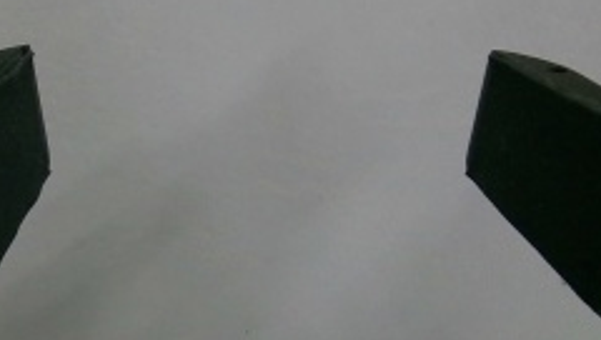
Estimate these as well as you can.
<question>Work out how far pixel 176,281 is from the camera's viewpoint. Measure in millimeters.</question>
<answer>~141 millimeters</answer>
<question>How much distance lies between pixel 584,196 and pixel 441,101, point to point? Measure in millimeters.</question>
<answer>~109 millimeters</answer>
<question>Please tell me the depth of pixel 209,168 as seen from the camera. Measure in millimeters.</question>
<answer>~154 millimeters</answer>
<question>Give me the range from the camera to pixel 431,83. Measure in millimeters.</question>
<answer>~187 millimeters</answer>
